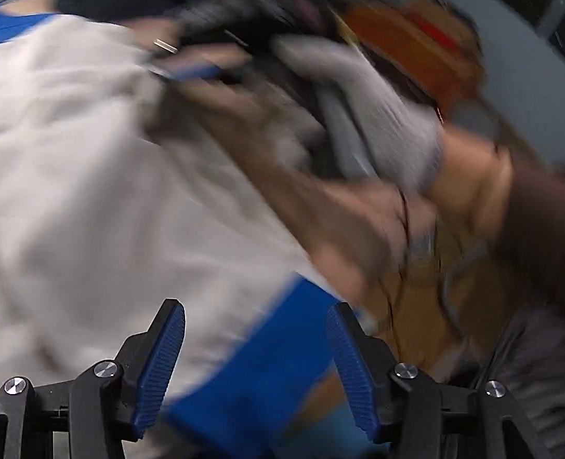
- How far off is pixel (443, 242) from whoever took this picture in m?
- Approximately 0.886 meters
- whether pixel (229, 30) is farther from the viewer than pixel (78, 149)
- No
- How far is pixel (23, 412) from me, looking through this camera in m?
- Approximately 0.045 meters
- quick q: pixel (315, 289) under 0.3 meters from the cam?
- Yes
